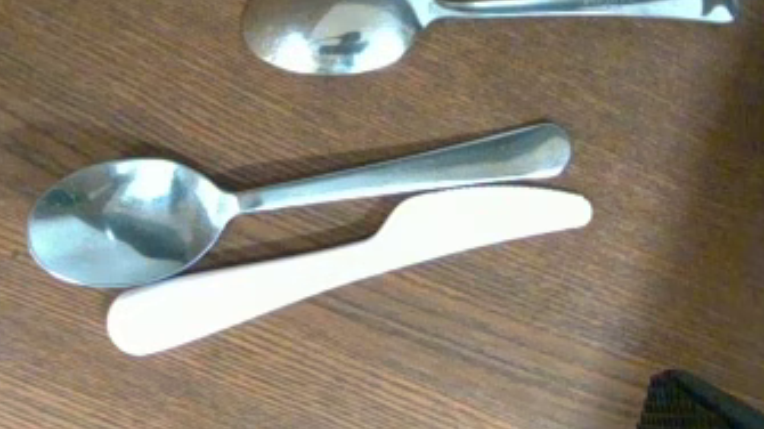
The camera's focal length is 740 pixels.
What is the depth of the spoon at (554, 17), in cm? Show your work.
True span ≈ 19.0 cm
Endpoints: (245, 17), (733, 17)
Span in pixels = 733 - 245 = 488 px
Depth = focal length × true span / span in pixels = 740 × 19.0 / 488 = 28.8 cm
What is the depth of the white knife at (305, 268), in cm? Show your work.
True span ≈ 16.8 cm
Endpoints: (109, 327), (563, 191)
Span in pixels = √((563 - 109)² + (327 - 191)²) = 474 px
Depth = focal length × true span / span in pixels = 740 × 16.8 / 474 = 26.2 cm
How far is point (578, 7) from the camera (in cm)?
28.1
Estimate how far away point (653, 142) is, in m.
0.28
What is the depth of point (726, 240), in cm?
27.7
